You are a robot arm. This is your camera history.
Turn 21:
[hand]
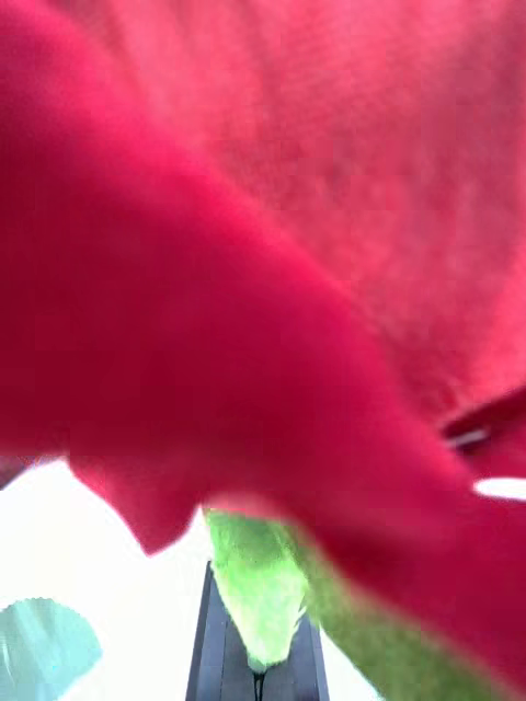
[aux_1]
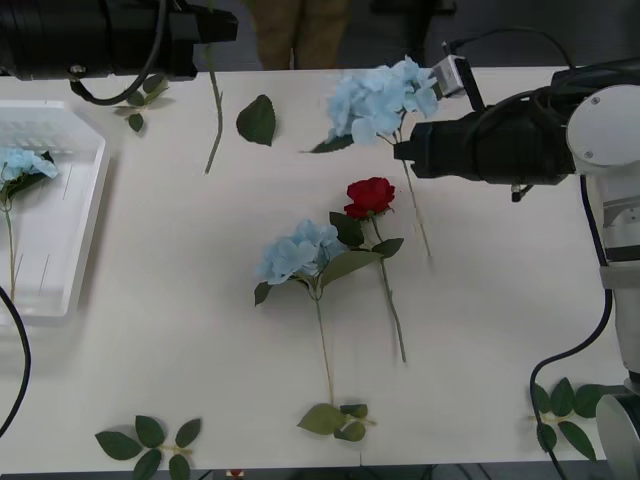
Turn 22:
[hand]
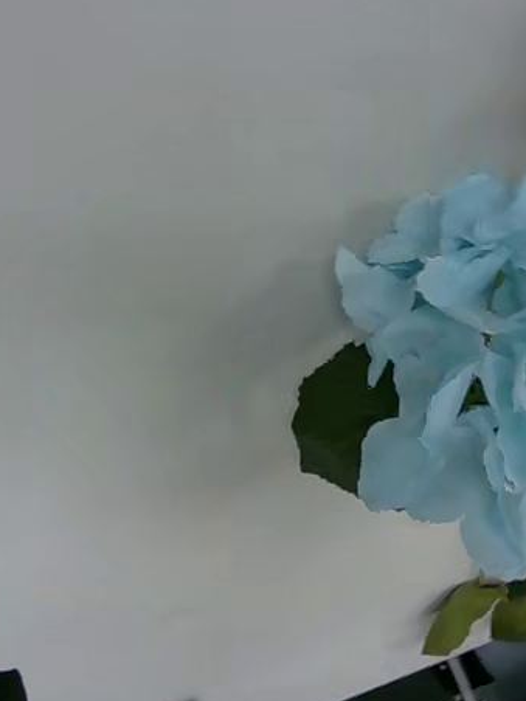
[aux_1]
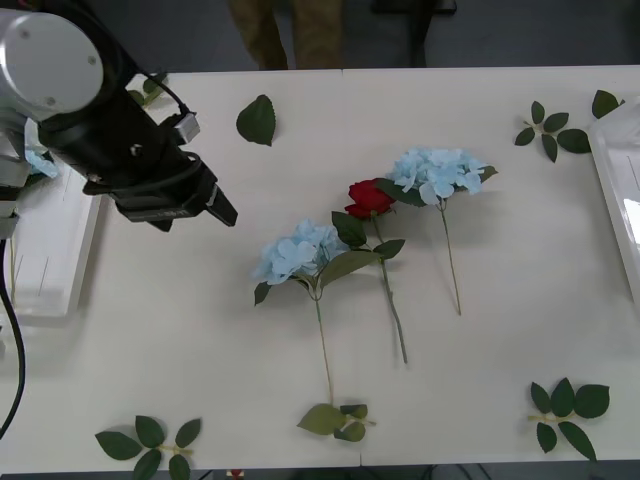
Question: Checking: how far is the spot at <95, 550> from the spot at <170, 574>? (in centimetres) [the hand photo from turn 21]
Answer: 7.7cm.

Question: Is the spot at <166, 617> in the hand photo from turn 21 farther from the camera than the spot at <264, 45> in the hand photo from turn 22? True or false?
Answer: True.

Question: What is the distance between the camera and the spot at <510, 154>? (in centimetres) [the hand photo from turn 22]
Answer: 26.5cm.

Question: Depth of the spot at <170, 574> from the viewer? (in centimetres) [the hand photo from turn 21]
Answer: 41.1cm.

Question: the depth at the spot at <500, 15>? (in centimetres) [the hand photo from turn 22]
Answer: 23.9cm.

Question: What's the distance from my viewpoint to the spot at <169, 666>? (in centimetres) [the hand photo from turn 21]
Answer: 35.9cm.

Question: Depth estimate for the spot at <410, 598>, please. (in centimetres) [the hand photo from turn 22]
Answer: 37.7cm.

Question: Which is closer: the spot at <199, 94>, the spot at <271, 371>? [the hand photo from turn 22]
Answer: The spot at <199, 94>.

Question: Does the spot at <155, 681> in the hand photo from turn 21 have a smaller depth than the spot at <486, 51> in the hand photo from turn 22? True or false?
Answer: False.

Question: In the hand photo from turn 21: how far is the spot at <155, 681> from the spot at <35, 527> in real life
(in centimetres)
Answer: 18.1cm.

